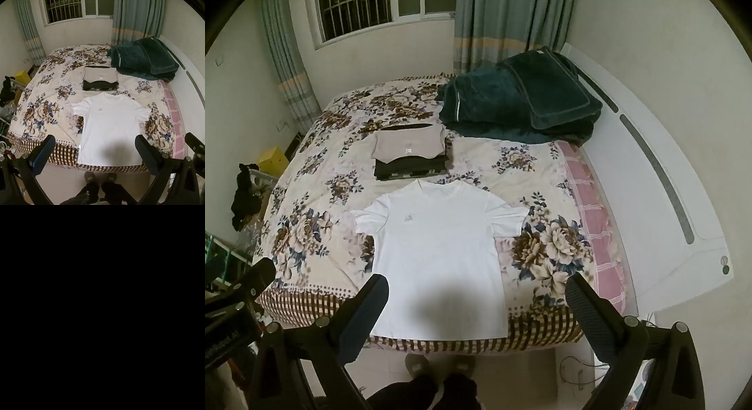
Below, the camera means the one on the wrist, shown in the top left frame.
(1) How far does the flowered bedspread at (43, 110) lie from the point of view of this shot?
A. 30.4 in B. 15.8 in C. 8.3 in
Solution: A
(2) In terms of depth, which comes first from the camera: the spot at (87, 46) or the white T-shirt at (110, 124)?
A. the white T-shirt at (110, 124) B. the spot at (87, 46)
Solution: A
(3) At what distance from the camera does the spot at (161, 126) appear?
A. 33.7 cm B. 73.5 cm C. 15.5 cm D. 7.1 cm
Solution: B
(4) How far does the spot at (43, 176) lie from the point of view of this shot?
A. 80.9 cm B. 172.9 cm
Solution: A
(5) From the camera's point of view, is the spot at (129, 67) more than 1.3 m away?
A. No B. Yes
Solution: A
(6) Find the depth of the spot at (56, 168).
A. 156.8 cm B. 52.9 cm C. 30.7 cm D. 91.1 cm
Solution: D
